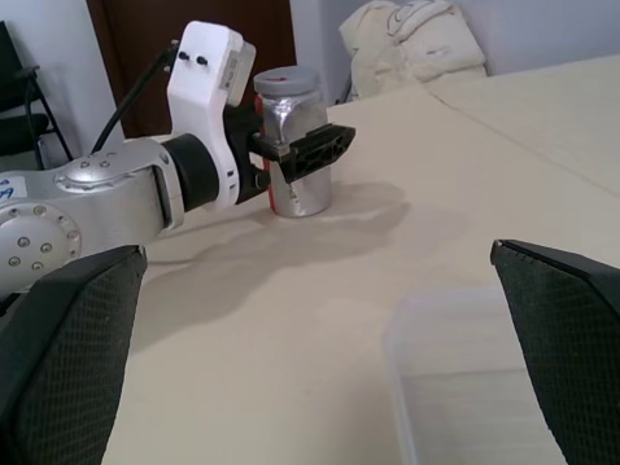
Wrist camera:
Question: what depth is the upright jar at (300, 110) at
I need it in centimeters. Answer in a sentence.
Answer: Along the camera's viewing axis, the upright jar at (300, 110) is 38.5 cm out.

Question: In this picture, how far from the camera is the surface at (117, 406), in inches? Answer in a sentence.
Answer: The distance from the camera to the surface at (117, 406) is 3.3 in.

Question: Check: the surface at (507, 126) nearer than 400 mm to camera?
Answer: No

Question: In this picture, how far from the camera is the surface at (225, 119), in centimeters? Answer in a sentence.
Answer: The distance between the lens and the surface at (225, 119) is 34.9 cm.

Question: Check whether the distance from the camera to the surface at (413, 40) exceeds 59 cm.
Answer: Yes

